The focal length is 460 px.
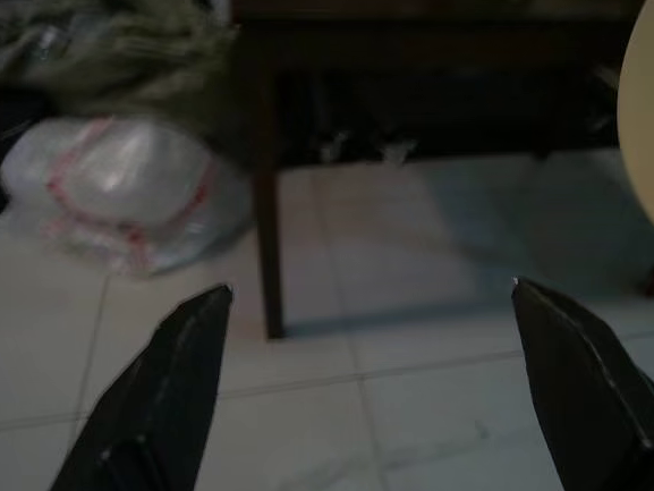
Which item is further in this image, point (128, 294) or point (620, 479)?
point (128, 294)

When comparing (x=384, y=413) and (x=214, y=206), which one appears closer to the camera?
(x=384, y=413)

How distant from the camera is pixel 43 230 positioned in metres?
1.14

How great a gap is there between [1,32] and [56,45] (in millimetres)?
187

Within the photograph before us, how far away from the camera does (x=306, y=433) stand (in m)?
0.82

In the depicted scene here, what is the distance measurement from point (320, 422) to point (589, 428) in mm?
815

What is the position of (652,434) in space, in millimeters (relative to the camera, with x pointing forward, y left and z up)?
(66, -47, -27)

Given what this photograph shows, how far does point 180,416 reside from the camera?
80 mm

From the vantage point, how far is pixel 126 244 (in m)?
1.09

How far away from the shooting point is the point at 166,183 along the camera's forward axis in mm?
1023

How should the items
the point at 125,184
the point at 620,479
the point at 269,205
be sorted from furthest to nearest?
the point at 125,184 → the point at 269,205 → the point at 620,479

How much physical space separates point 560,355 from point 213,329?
2.75 inches

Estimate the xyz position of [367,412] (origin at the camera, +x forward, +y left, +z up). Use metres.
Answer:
(0.846, -0.075, -0.303)

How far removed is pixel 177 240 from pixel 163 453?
3.574 ft

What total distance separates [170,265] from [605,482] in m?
1.13

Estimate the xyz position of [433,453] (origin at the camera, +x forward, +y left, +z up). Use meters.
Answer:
(0.798, -0.184, -0.357)

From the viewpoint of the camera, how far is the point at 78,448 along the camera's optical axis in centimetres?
6.9

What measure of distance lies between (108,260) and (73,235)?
100mm

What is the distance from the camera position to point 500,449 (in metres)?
0.80

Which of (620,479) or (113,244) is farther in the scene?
(113,244)

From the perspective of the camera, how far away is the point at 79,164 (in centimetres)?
100.8

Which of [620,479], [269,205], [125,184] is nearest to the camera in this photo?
[620,479]

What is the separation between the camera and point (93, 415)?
7.4 centimetres
